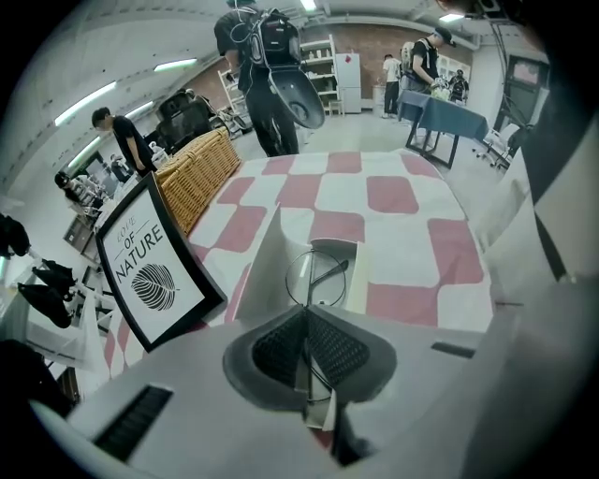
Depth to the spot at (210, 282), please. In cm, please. Somewhere near 13.2 centimeters.
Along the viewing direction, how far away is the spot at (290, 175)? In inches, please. The camera is 10.0 inches from the spot at (290, 175).
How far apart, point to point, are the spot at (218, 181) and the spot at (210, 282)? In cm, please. 23.5 centimeters or so.
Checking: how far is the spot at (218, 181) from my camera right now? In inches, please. That's 10.7 inches.
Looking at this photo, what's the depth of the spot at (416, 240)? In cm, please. Estimated at 13.6 centimeters.
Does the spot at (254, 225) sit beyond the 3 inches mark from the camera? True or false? True.
